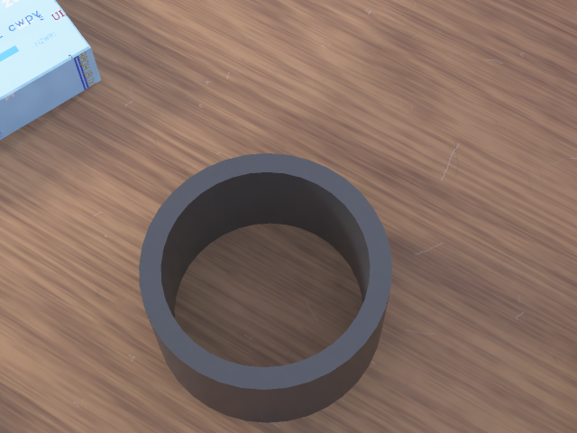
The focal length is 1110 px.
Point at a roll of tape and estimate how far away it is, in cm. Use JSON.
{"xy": [260, 202], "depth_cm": 44.3}
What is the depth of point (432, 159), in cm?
47.5
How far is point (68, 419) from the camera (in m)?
0.43
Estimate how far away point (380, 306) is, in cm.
39.7
